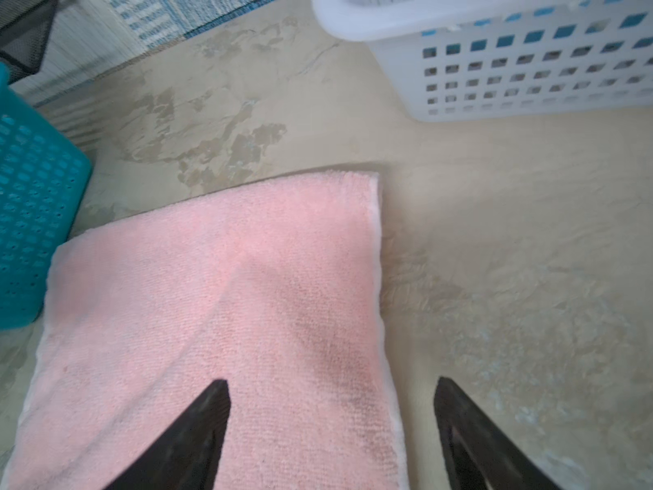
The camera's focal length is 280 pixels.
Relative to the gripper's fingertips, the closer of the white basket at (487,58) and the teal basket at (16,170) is the white basket.
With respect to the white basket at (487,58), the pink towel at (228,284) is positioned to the left in the frame.
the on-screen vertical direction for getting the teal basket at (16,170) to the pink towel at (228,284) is down
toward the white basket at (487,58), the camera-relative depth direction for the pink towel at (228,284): closer
